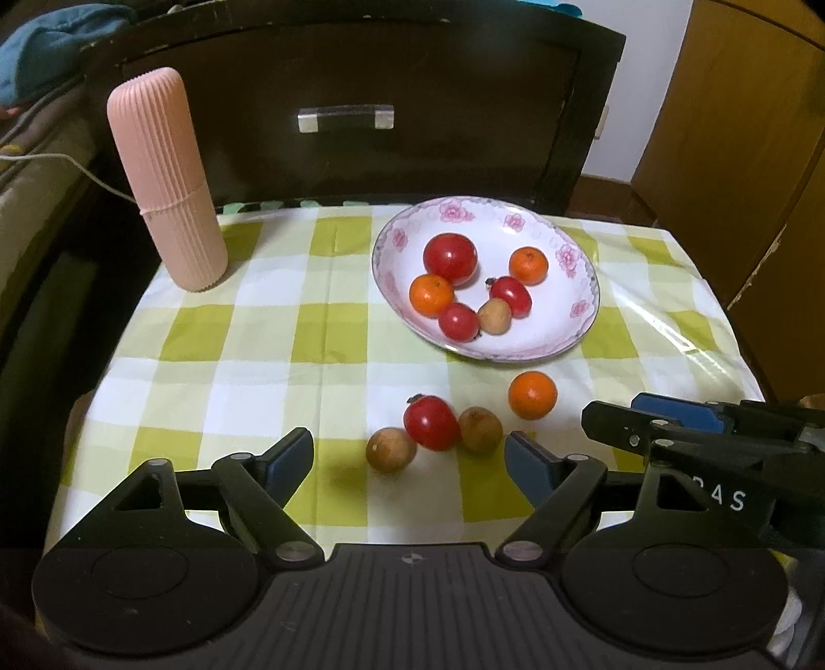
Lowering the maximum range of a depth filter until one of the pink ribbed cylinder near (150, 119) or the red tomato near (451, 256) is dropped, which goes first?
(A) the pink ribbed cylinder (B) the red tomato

B

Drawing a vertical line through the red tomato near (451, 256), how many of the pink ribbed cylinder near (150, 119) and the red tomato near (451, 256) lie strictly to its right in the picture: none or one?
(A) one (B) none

B

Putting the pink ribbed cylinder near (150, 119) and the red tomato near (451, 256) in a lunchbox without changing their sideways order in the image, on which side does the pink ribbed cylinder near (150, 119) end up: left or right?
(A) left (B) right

A

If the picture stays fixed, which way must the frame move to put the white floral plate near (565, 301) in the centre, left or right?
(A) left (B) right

B

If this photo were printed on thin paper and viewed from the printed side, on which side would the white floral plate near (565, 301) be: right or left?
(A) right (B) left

A

